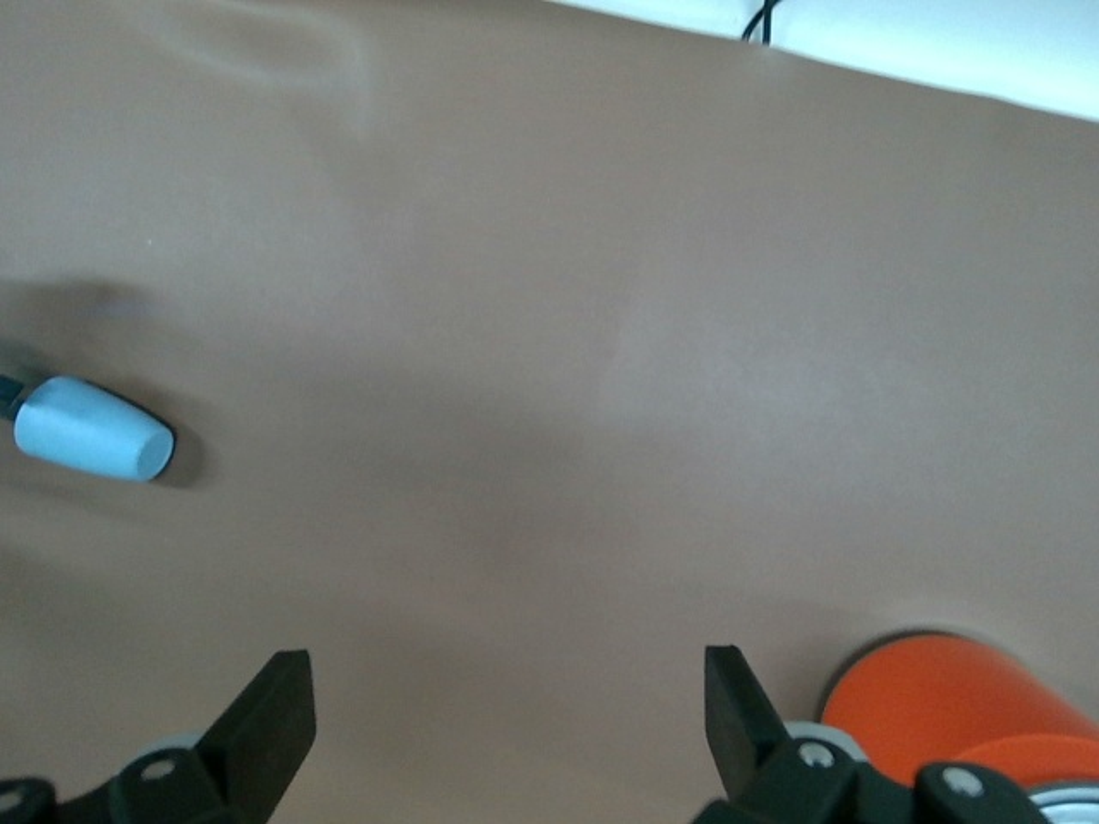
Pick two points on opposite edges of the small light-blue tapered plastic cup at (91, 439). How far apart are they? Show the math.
Actual span ≈ 7.1 cm
Endpoints: (82, 469), (107, 394)
Span in pixels = √((107 - 82)² + (469 - 394)²) = 79 px
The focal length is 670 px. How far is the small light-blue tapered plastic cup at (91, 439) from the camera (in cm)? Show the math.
Depth = focal length × actual span / span in pixels = 670 × 7.1 / 79 = 60.2 cm
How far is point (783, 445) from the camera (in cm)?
55.3
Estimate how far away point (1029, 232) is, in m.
0.52
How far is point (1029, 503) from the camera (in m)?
0.52
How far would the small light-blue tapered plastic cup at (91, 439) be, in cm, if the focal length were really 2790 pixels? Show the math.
Depth = focal length × actual span / span in pixels = 2790 × 7.1 / 79 = 250.7 cm
